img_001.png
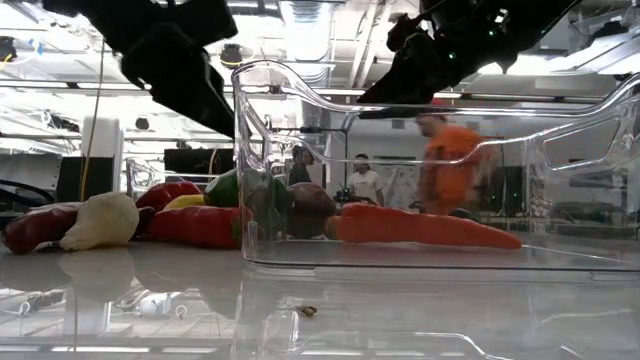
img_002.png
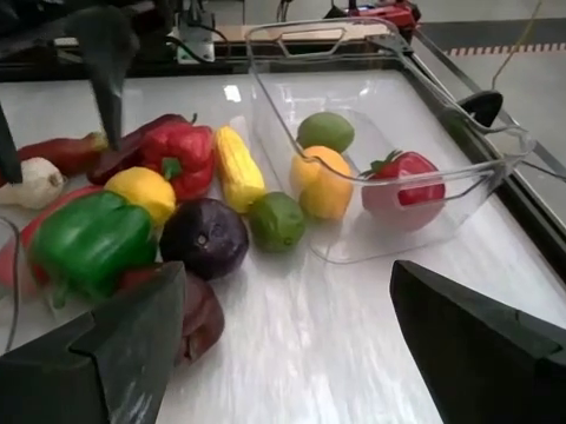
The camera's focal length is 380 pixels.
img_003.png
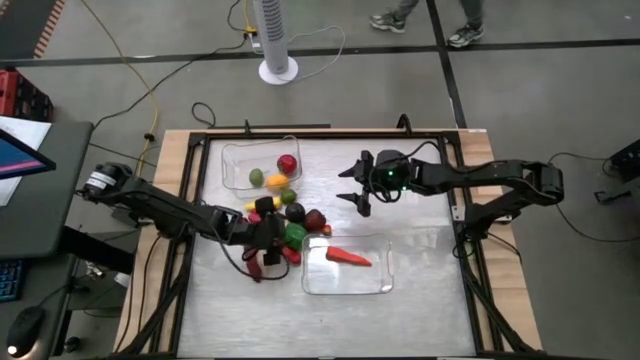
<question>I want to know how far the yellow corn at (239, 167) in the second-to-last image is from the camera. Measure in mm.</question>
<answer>~361mm</answer>
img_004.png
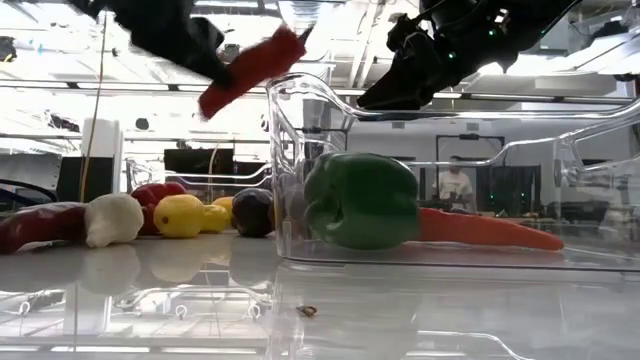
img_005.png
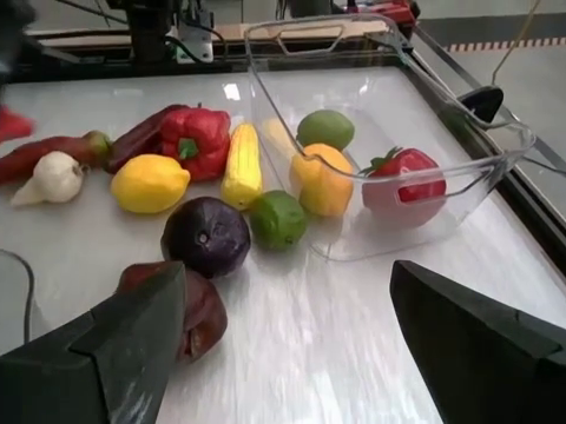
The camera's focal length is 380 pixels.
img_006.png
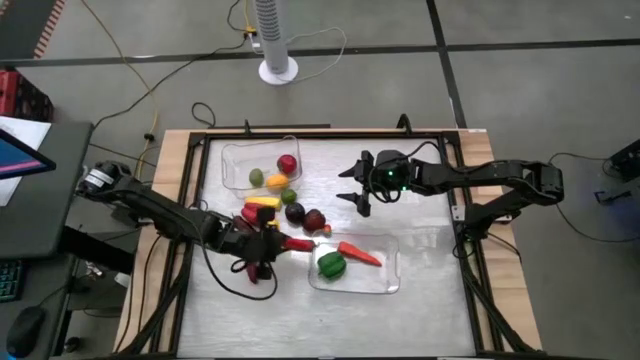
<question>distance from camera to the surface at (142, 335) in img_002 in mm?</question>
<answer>~76mm</answer>
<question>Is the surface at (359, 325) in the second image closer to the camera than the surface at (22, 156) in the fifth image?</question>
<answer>yes</answer>
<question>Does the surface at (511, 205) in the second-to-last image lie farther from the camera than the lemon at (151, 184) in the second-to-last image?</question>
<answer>yes</answer>
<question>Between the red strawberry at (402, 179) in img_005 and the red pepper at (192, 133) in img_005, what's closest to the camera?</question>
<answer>the red strawberry</answer>
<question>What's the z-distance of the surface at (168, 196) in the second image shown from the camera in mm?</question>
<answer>~330mm</answer>
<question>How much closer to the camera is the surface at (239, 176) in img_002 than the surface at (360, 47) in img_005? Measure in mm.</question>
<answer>255mm</answer>
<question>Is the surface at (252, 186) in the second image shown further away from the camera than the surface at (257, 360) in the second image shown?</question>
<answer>yes</answer>
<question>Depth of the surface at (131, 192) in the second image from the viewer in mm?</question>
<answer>~319mm</answer>
